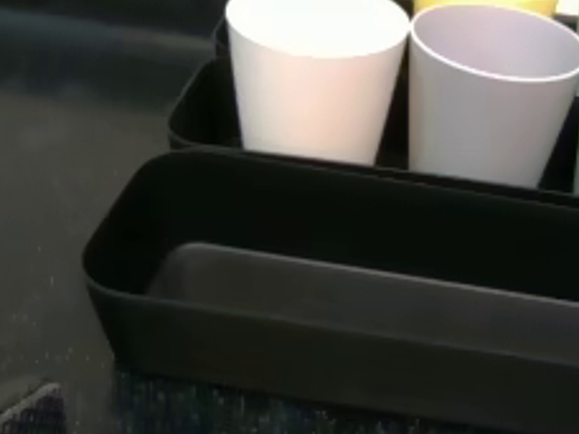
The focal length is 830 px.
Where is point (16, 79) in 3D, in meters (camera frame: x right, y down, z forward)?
(-0.143, -0.074, 0.463)

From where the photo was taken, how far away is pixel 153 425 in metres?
0.281

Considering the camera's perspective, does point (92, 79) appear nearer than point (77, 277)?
No

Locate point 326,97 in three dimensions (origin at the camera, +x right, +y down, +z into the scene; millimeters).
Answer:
(16, -48, 330)

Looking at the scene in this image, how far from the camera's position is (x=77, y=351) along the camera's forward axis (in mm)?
307

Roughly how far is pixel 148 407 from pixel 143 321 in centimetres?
3.2

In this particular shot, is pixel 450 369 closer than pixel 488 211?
Yes

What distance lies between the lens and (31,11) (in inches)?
20.28

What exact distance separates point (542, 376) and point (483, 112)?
0.366 feet

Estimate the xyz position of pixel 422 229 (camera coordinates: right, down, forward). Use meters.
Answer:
(0.054, 0.005, 0.328)

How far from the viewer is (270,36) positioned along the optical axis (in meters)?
0.364

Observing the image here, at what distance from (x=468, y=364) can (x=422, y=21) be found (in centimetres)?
16.5

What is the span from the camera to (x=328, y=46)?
0.368m

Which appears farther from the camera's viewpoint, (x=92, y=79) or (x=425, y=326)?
(x=92, y=79)

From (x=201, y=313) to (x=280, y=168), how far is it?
82 millimetres

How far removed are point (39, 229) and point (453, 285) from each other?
17.4 cm

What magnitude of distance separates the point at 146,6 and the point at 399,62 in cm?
20.8

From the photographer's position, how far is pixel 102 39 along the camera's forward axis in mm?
502

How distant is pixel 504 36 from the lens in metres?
0.358

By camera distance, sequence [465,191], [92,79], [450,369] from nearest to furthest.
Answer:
1. [450,369]
2. [465,191]
3. [92,79]

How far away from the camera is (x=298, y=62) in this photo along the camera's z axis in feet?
1.042

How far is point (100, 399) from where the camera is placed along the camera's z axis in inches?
11.40

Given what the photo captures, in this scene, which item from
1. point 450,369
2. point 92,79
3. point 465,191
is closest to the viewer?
point 450,369
